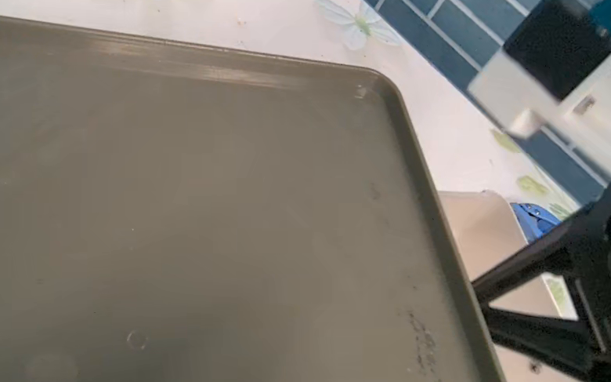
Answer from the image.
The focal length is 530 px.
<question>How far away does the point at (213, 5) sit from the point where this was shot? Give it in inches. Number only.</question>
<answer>20.4</answer>
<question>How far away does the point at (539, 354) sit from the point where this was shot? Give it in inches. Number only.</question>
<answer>9.7</answer>
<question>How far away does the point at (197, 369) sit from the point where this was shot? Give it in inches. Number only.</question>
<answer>5.6</answer>
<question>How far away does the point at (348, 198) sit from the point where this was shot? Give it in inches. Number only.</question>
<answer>7.5</answer>
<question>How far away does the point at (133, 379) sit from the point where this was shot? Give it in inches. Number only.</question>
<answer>5.3</answer>
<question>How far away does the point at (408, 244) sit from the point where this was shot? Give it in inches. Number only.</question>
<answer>7.6</answer>
